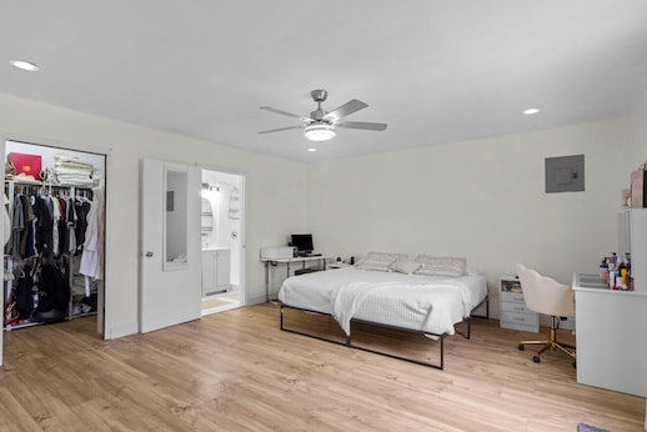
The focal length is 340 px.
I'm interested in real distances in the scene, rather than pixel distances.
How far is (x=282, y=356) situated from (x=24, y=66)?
3418 mm

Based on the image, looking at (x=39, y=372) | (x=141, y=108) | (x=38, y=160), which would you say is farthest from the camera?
(x=38, y=160)

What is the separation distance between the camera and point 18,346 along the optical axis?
146 inches

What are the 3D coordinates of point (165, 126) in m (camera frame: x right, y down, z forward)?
(-2.06, -1.16, 4.39)

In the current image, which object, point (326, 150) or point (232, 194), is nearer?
point (326, 150)

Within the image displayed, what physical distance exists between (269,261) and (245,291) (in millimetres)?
662

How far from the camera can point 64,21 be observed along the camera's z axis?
6.91 feet

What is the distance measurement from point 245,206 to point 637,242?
484cm

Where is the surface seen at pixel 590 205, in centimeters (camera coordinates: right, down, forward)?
(338, -13, 437)

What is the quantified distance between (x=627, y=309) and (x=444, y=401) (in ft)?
5.44

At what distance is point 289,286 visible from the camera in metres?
4.32

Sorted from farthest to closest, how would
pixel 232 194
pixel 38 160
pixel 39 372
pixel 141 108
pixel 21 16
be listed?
1. pixel 232 194
2. pixel 38 160
3. pixel 141 108
4. pixel 39 372
5. pixel 21 16

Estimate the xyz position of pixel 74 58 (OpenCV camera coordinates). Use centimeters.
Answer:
(-190, -120, 256)

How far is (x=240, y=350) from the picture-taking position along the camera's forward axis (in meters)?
3.69

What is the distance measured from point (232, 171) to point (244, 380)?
3420 millimetres

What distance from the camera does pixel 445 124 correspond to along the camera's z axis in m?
4.35

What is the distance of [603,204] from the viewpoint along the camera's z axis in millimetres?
4293

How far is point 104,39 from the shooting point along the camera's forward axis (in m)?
2.30

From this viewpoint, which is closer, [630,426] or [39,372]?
[630,426]

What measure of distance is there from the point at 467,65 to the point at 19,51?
3.40m

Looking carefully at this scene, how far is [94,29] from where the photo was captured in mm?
2188

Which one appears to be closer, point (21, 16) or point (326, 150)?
point (21, 16)

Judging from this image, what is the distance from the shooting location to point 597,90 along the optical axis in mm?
3325
